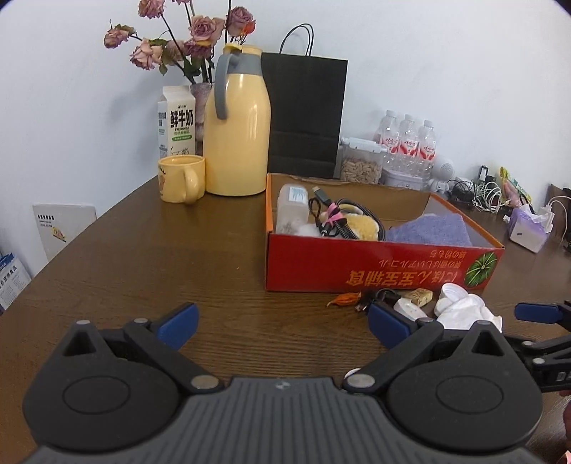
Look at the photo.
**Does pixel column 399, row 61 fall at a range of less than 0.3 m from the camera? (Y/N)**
N.

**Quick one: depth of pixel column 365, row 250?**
0.261 m.

